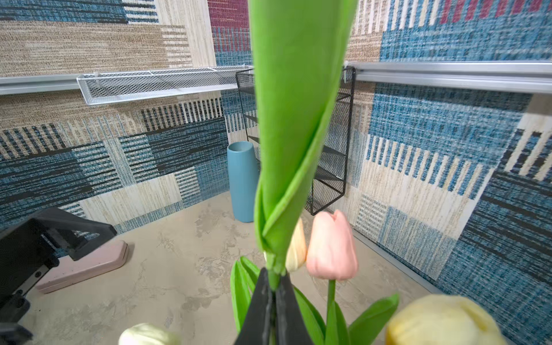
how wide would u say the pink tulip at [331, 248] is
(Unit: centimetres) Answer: approx. 3.1 cm
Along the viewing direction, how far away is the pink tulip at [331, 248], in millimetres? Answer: approx. 127 mm
